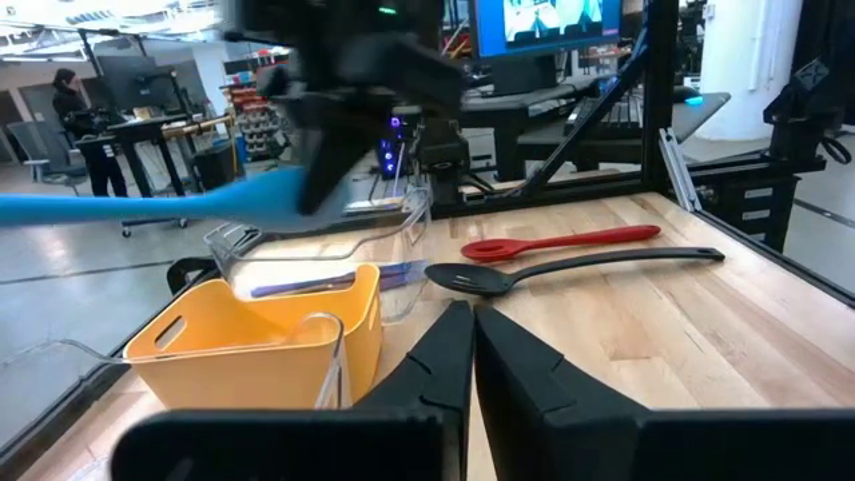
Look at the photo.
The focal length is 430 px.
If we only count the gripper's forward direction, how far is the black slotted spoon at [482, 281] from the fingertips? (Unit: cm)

35.5 cm

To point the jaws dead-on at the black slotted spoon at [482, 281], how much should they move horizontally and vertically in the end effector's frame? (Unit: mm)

Right: 48 mm / down: 156 mm

